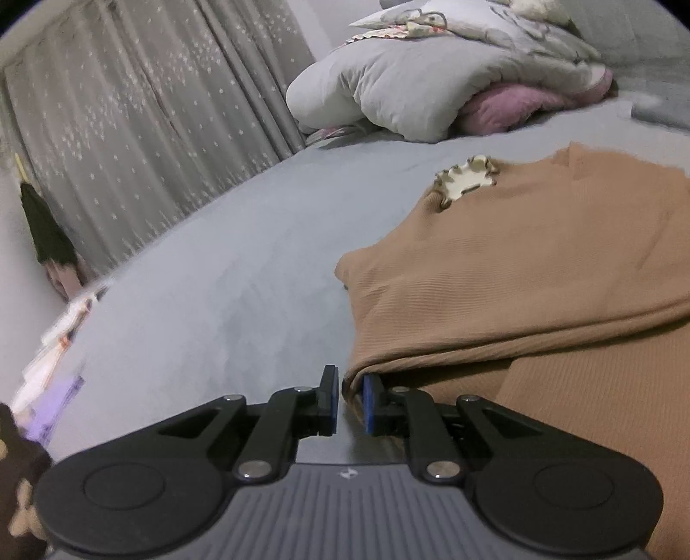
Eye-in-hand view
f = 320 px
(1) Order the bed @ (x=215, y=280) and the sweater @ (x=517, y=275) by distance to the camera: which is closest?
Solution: sweater
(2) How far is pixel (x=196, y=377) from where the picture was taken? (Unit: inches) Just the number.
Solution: 9.6
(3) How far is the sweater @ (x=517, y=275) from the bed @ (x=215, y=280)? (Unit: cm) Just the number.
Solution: 36.9
